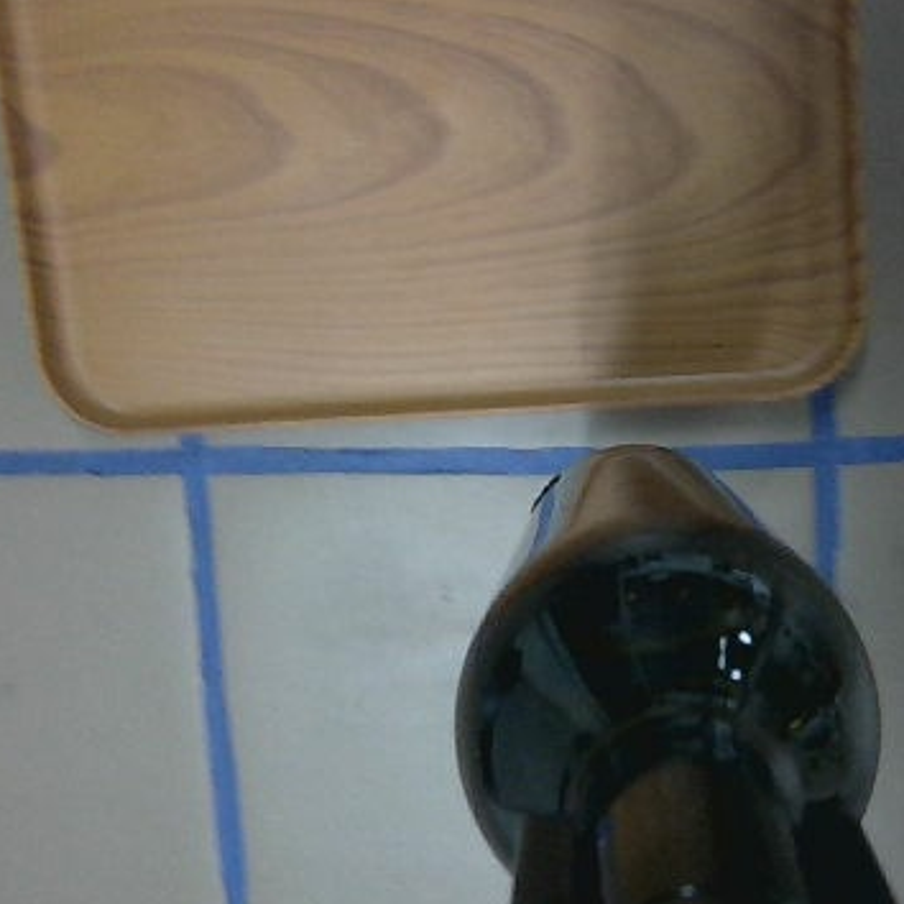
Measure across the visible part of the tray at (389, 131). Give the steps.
True size ~ 31.3 cm
Edges: (9, 141), (856, 111)
Apparent size = sqrt((856 - 9)**2 + (141 - 111)**2) = 848 px
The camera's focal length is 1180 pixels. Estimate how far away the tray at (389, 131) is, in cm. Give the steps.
Distance from the camera = focal length * true size / apparent size = 1180 * 31.3 / 848 = 43.6 cm
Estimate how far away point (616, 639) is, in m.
0.189
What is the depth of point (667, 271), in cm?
43.9
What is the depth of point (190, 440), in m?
0.460
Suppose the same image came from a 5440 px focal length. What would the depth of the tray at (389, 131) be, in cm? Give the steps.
Distance from the camera = focal length * true size / apparent size = 5440 * 31.3 / 848 = 200.8 cm
